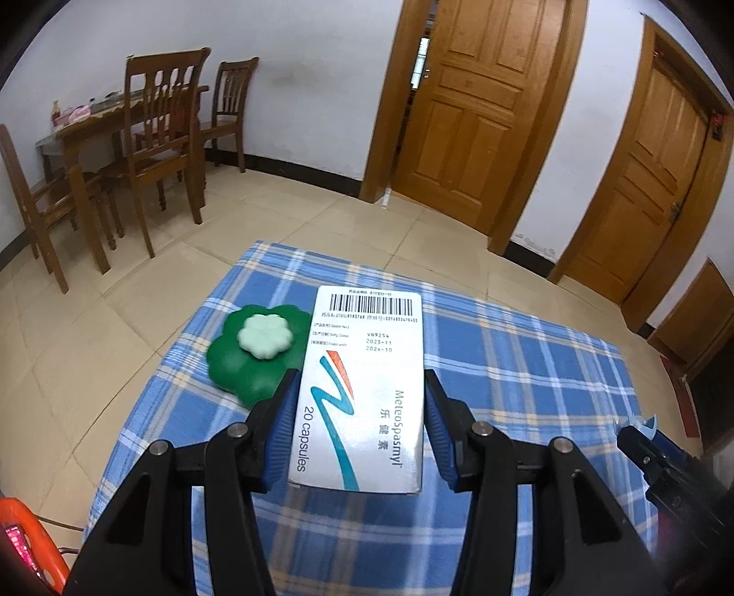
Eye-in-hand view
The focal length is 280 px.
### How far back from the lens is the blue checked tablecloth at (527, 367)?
25.8 cm.

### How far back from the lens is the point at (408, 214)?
172.5 cm.

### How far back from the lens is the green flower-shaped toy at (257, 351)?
18.0 cm.

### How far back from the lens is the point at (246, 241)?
124.9 cm.

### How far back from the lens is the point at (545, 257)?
146.8 cm.

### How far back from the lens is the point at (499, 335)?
28.3 cm.

